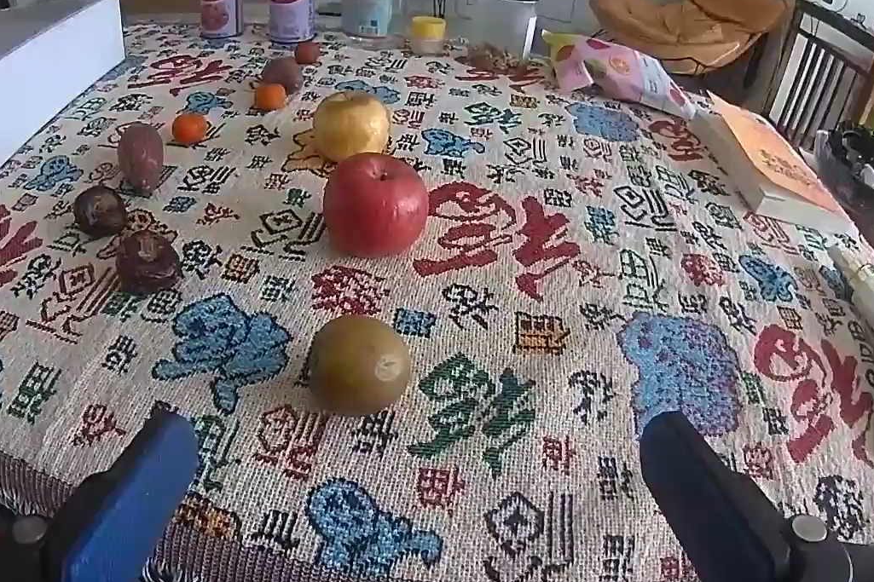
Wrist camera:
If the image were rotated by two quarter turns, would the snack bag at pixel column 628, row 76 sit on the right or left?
left
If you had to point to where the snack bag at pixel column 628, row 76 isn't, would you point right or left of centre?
left
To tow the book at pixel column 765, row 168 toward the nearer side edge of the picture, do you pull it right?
yes
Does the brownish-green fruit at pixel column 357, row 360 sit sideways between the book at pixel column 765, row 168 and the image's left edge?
yes
